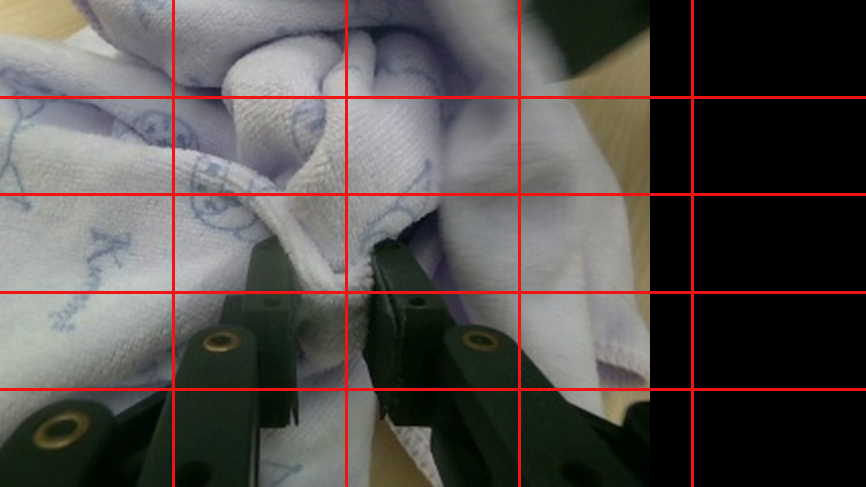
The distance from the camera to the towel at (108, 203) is 10.2 cm.
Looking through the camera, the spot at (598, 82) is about 27.0 cm away.
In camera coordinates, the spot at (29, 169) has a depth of 10.4 cm.
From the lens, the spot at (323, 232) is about 9.7 cm away.
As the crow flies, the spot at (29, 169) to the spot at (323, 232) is 7.6 cm.
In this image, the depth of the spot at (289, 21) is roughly 11.4 cm.
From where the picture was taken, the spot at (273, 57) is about 11.1 cm away.
